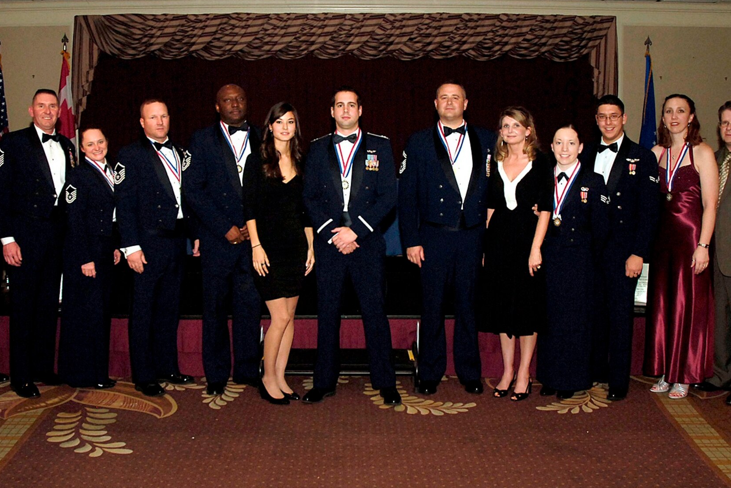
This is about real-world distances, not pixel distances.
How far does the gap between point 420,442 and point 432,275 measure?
98 cm

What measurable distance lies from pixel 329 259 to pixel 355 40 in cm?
489

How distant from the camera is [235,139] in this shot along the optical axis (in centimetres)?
403

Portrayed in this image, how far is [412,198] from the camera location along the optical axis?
13.2 ft

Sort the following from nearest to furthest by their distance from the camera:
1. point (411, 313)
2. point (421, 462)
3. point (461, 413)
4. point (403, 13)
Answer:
point (421, 462) < point (461, 413) < point (411, 313) < point (403, 13)

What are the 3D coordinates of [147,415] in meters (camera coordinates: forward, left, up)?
(3.75, 1.13, -0.89)

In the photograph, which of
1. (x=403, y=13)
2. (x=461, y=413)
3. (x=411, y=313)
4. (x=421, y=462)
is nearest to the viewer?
(x=421, y=462)

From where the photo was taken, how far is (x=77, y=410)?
12.6 feet

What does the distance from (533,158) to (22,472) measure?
9.43ft

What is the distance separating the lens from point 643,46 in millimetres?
8372

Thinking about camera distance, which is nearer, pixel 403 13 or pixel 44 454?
pixel 44 454

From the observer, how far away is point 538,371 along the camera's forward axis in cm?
415

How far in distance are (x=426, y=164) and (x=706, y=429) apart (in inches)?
77.3

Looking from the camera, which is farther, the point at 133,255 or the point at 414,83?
the point at 414,83

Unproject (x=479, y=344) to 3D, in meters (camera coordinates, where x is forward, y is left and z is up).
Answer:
(4.44, -0.70, -0.61)

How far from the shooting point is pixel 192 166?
3.96 metres

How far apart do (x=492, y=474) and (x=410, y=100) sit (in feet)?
20.7

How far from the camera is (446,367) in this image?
14.4 feet

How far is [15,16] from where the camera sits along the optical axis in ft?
26.9

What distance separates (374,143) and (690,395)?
2293mm

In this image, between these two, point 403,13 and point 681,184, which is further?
point 403,13

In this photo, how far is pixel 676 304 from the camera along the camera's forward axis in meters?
4.01

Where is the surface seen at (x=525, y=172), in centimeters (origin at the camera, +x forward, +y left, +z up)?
(386, -86, 39)
